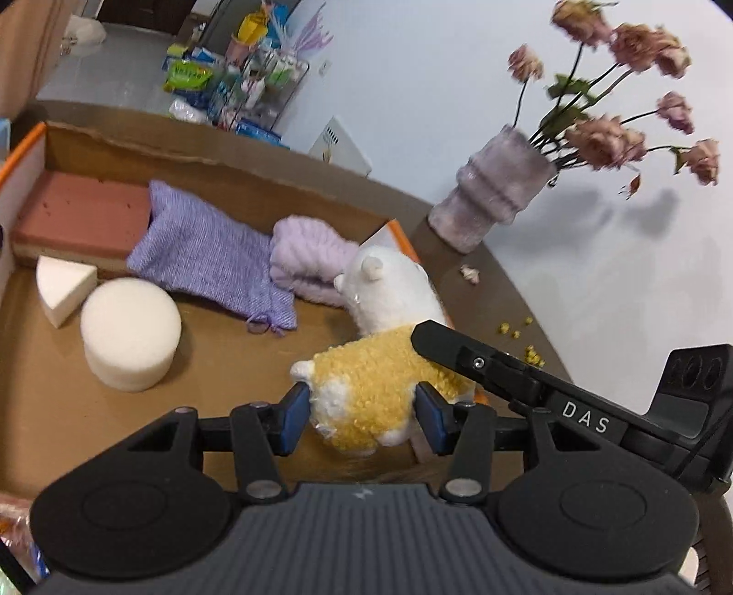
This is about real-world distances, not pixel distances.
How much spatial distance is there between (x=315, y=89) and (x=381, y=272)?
5.548 feet

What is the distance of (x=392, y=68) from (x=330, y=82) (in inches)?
16.89

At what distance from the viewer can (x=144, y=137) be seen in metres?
0.29

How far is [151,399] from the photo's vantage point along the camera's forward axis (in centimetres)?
16.2

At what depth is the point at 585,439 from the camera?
0.246 feet

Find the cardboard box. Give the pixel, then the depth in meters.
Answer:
[219,169], 0.227 meters

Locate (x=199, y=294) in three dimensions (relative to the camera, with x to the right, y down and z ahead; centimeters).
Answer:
(-10.8, -0.7, 20.2)

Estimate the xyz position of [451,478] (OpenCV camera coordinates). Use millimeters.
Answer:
(18, 36, 64)

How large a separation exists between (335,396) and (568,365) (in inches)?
26.12

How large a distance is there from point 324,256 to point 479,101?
0.86 metres

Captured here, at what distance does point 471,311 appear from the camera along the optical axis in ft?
1.60

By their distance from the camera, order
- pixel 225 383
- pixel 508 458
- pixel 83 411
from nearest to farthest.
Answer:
pixel 83 411 → pixel 225 383 → pixel 508 458

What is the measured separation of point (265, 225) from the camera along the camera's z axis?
277 millimetres

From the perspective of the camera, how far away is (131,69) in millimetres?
1736

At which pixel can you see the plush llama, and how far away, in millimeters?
(375, 393), 143 millimeters

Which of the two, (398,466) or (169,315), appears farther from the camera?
(398,466)

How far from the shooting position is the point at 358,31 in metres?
1.26

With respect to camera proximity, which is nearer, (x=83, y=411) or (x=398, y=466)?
(x=83, y=411)

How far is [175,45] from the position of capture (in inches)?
79.46
